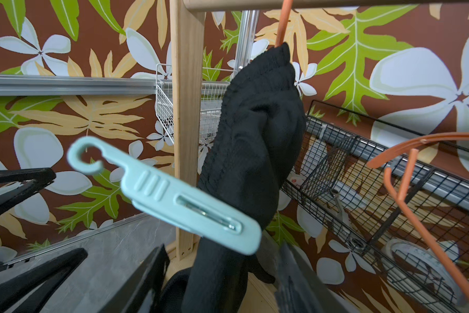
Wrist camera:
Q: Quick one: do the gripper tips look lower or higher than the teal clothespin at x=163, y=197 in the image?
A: lower
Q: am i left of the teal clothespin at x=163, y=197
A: no
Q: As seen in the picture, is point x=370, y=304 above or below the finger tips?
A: below
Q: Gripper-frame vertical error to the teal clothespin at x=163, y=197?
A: up 0.047 metres
